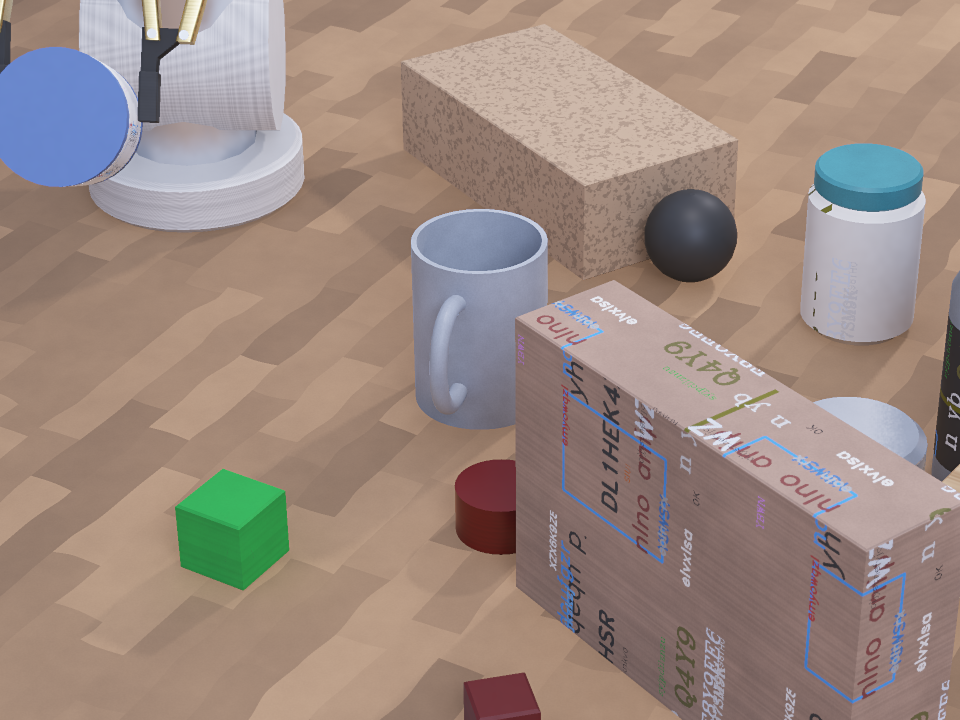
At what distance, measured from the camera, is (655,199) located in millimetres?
1409

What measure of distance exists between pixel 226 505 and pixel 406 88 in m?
0.480

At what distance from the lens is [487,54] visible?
1539 millimetres

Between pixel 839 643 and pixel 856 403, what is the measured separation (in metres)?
0.158

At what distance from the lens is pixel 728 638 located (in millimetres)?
1000

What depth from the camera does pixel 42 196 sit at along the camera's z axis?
151.3cm

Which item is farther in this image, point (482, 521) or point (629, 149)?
point (629, 149)

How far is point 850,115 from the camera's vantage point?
1.605 metres

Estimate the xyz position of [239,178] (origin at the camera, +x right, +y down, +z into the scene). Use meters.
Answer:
(-0.153, -0.116, 1.457)

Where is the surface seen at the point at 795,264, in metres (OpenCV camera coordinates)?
(0.196, -0.059, 1.422)

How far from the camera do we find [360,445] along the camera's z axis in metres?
1.253

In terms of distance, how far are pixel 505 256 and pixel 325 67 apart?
1.472 ft

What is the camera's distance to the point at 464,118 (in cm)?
147.8

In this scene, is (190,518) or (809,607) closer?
(809,607)

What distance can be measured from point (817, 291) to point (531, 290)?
19.3 centimetres

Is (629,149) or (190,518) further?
(629,149)

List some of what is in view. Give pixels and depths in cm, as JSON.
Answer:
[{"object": "cap", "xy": [487, 506], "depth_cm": 115.5}, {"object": "jar", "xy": [863, 244], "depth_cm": 129.6}]

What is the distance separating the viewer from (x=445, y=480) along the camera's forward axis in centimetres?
122.3
